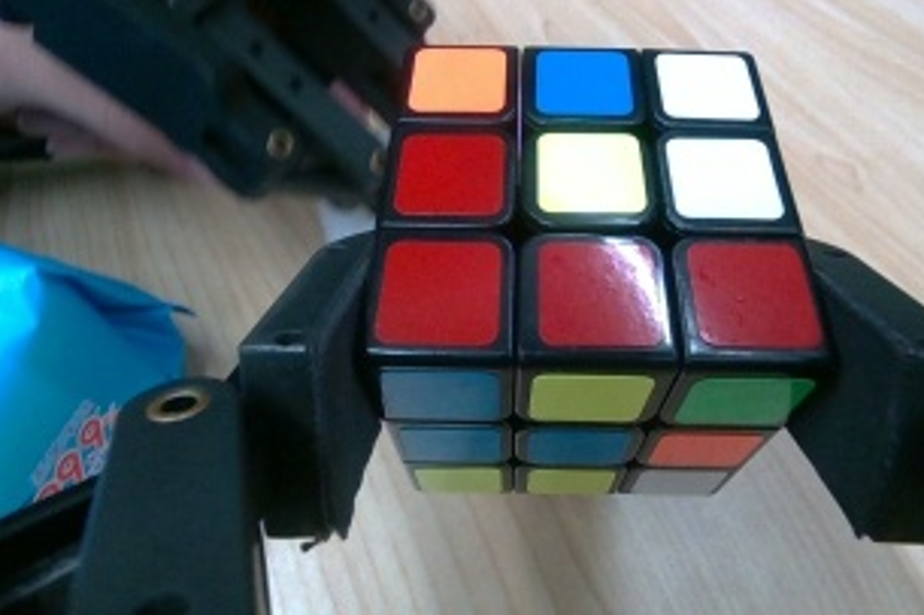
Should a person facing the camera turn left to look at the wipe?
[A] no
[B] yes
[A]
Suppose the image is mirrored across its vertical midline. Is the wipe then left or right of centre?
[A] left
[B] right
[B]
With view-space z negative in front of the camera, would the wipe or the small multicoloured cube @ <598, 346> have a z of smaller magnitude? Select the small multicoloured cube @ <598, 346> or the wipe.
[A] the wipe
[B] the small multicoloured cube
[B]
